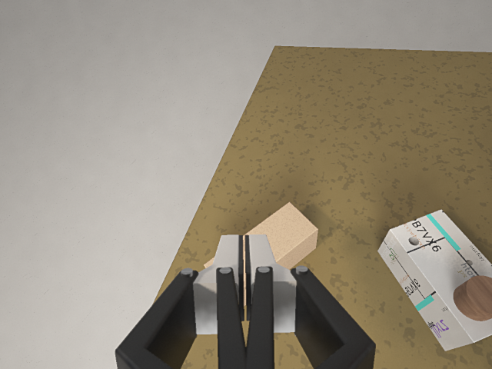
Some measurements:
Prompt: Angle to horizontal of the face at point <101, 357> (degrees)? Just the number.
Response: 0

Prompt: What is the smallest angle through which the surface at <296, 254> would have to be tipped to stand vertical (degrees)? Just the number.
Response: 0

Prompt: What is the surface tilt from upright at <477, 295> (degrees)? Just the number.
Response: 90

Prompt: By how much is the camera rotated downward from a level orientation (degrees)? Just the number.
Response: 53

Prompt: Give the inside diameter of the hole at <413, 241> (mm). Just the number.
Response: 8

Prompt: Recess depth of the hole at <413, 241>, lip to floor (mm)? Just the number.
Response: 10

